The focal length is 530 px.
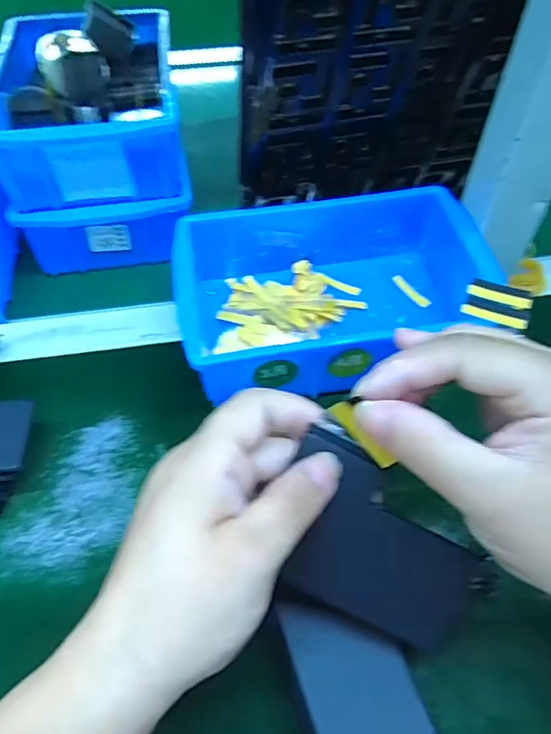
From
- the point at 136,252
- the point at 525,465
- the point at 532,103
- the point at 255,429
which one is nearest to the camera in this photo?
the point at 525,465

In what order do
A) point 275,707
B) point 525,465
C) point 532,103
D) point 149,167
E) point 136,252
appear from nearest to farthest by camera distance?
point 525,465
point 275,707
point 532,103
point 149,167
point 136,252

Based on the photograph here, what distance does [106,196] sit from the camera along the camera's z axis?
1.278 ft

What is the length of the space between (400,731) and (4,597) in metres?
0.207

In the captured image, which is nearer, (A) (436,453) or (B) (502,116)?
(A) (436,453)

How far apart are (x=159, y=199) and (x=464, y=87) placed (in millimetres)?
229

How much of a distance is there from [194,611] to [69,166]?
319 mm

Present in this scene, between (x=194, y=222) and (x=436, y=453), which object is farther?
(x=194, y=222)

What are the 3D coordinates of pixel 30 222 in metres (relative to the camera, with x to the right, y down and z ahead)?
(-0.181, -0.106, 0.389)

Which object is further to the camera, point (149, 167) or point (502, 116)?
point (149, 167)

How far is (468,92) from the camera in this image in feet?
1.196

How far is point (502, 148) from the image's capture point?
1.038 feet

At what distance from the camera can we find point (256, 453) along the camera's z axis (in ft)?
0.684

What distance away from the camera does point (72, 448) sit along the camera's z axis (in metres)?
0.334

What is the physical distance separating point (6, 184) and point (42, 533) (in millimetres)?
237

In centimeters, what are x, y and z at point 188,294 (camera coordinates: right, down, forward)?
(-5.5, -4.5, 33.0)

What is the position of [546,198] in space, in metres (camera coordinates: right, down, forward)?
(0.173, -0.108, 0.338)

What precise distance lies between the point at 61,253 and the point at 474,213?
0.312m

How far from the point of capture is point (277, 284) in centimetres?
40.4

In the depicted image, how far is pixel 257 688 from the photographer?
250mm

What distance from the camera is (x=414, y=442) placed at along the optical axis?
18.3cm

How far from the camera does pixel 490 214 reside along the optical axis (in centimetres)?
34.9

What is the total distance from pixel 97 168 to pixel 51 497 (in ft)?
0.738
